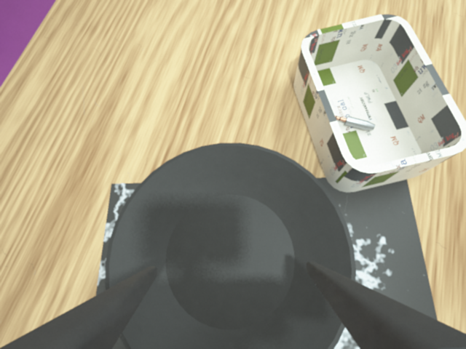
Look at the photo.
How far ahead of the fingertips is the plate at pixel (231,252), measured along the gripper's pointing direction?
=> 6.2 cm.
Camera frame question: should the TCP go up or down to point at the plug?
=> Up.
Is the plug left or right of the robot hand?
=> Right.
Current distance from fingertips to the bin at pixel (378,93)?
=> 21.6 cm.
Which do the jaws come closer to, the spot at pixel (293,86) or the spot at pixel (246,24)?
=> The spot at pixel (293,86).
